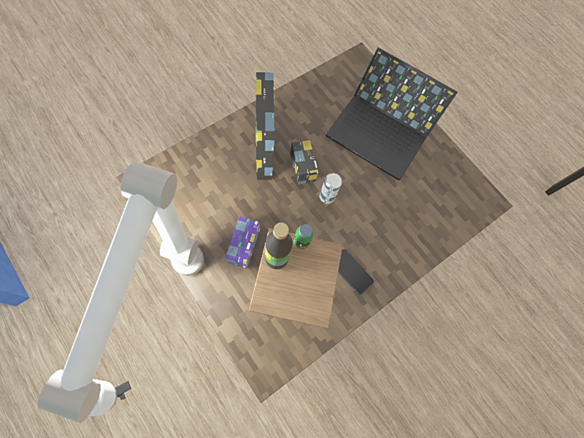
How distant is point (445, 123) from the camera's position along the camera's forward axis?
2406 mm

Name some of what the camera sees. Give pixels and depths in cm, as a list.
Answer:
- box (243,242): 120.0 cm
- bottle (304,236): 95.2 cm
- laptop (390,114): 146.0 cm

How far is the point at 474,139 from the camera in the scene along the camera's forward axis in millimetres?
2385

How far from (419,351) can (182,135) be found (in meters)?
1.693

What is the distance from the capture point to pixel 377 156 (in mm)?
1408

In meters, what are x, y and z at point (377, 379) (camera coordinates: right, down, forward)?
(0.405, 0.761, 1.892)

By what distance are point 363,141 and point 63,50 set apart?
6.609ft

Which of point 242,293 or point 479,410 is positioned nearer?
point 242,293

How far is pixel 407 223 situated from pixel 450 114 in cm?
138.8

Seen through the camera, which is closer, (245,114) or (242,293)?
(242,293)

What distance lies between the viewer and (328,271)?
3.328ft

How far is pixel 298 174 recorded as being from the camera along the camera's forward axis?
4.262 ft

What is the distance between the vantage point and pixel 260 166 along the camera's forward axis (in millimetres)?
1261

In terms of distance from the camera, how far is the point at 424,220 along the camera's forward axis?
1.352 metres

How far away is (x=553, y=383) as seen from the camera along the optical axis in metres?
1.945

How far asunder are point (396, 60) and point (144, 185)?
3.266ft

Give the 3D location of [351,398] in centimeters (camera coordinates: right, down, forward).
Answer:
(27.6, 83.4, 185.6)

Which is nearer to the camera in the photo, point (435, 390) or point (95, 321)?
point (95, 321)
